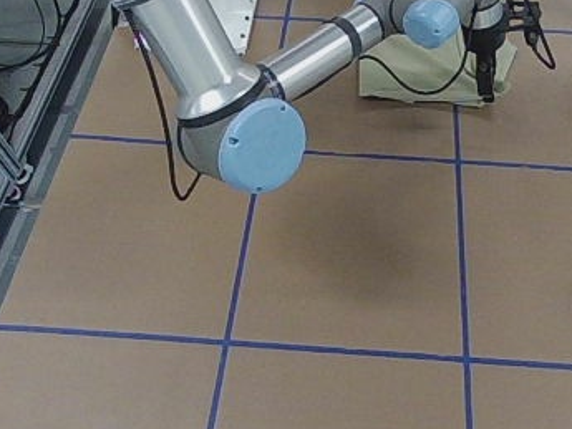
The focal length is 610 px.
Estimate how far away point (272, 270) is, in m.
1.094
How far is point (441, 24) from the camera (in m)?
0.915
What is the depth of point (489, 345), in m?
1.018
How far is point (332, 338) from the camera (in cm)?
102.4
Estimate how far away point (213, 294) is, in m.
1.068
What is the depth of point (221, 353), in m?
1.008
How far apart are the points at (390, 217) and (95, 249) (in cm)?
54.6
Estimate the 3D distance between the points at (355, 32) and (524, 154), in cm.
47.7
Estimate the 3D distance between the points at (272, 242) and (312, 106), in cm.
33.3
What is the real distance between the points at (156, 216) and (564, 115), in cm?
86.3
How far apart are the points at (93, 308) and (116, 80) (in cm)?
53.9
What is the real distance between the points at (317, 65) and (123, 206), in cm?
50.2
